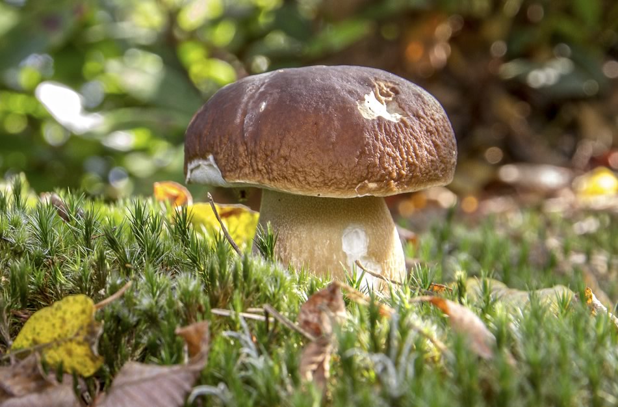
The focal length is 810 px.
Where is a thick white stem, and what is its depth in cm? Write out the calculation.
Location: (334, 234)
Opposite edges: (260, 214), (402, 252)
Size in pixels = sqrt((402 - 260)^2 + (252 - 214)^2) = 147 px
Real size: about 7.4 cm
Distance from the camera = focal length * real size / size in pixels = 810 * 7.4 / 147 = 40.8 cm
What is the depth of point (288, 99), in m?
0.370
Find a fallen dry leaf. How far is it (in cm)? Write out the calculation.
Location: (323, 332)
Opposite edges: (312, 381), (331, 283)
Size in pixels = sqrt((331 - 312)^2 + (381 - 283)^2) = 100 px
Real size: about 3.7 cm
Distance from the camera = focal length * real size / size in pixels = 810 * 3.7 / 100 = 30.0 cm
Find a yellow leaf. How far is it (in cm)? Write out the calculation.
Location: (64, 335)
Opposite edges: (24, 324), (95, 343)
Size in pixels = sqrt((95 - 24)^2 + (343 - 324)^2) = 73 px
Real size: about 2.7 cm
Distance from the camera = focal length * real size / size in pixels = 810 * 2.7 / 73 = 30.0 cm
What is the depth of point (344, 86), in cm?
37.6
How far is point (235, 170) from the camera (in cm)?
37.7
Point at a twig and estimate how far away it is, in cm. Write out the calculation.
Location: (390, 311)
Opposite edges: (335, 281), (448, 350)
Size in pixels = sqrt((448 - 335)^2 + (350 - 281)^2) = 132 px
Real size: about 5.2 cm
Distance from the camera = focal length * real size / size in pixels = 810 * 5.2 / 132 = 31.9 cm
